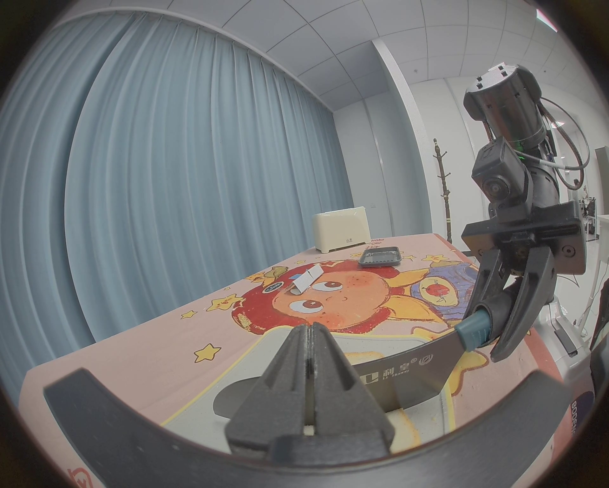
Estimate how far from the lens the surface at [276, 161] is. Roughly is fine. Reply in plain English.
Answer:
The surface at [276, 161] sits about 1.3 meters away.
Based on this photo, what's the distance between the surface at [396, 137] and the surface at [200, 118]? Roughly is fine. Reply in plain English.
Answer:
My estimate is 2.6 meters.
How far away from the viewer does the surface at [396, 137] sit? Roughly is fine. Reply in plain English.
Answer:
Its depth is about 2.1 meters.
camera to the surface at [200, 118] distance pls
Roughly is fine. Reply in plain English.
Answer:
Maybe 0.8 meters.
